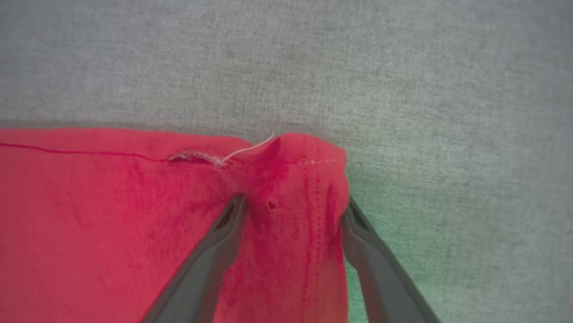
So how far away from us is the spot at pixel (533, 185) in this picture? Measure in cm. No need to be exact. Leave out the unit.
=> 10
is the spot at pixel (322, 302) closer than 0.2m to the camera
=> Yes
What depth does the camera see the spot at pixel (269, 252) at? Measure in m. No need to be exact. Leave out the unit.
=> 0.10
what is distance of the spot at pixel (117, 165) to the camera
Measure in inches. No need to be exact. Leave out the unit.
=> 4
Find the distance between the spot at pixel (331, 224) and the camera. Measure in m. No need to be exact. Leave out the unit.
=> 0.09
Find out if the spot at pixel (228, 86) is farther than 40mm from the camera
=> Yes
